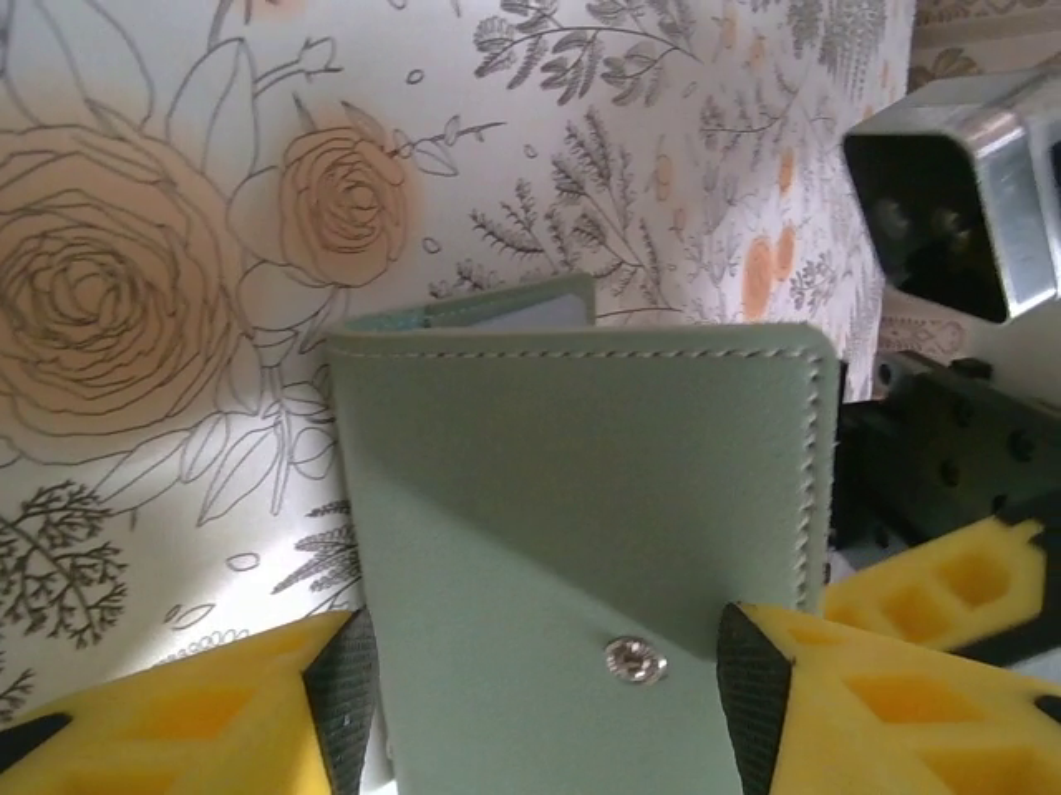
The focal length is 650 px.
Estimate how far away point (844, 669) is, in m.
0.069
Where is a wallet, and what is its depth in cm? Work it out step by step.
Pixel: (569, 484)
Endpoints: (358, 534), (826, 534)
Size in pixels = 826 - 358 = 468 px
Physical size ≈ 7.7 cm
Depth = focal length * physical size / size in pixels = 650 * 7.7 / 468 = 10.7 cm
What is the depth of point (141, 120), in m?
0.082
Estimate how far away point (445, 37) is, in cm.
12.0
